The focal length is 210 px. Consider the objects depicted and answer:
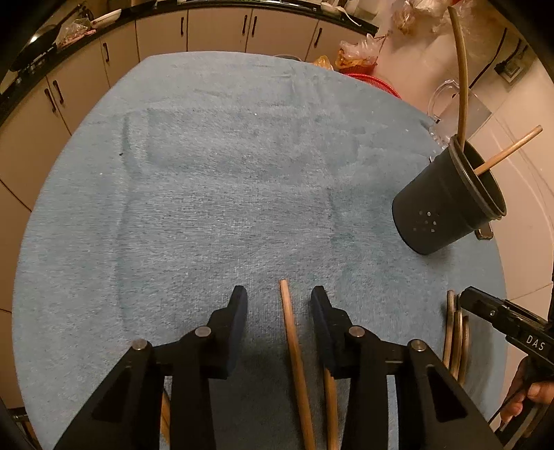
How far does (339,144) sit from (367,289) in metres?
0.156

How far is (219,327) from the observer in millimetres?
78

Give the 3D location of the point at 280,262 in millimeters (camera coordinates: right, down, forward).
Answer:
(2, 17, 146)

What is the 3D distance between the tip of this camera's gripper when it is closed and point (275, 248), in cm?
3.3

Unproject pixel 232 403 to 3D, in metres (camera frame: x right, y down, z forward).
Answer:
(-0.028, 0.105, 0.102)

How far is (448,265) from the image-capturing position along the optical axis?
18.6 centimetres

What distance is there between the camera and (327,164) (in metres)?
0.194

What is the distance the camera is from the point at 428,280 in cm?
17.1

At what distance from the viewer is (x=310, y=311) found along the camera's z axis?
0.449 feet

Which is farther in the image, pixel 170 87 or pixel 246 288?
pixel 170 87

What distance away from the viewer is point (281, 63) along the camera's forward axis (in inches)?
11.18

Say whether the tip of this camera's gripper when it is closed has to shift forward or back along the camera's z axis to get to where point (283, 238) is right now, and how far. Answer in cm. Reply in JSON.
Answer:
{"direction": "forward", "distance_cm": 2.3}

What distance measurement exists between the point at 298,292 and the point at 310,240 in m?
0.040

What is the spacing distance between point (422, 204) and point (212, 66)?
1.115ft

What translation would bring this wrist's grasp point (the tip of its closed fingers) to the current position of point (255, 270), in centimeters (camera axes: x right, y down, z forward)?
(-1.4, -1.3, 0.9)

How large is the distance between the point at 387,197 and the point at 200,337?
20.8 centimetres

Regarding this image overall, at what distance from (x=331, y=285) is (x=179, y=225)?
0.384ft

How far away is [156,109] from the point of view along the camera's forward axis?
0.181 meters

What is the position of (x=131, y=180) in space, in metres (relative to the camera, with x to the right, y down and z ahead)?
(-0.122, -0.048, 0.144)

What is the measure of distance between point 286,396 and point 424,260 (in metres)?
0.179

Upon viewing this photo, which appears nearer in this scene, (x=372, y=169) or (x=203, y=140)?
(x=203, y=140)

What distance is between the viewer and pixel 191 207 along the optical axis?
0.482ft

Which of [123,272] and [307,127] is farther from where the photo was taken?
[307,127]

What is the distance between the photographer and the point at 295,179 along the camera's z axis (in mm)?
177

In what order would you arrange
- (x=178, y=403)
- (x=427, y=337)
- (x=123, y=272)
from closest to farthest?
(x=178, y=403), (x=123, y=272), (x=427, y=337)

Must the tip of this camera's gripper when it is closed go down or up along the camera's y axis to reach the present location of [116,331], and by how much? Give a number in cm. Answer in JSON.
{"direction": "down", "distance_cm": 2.8}

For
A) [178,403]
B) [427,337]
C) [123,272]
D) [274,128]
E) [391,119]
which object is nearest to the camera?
[178,403]
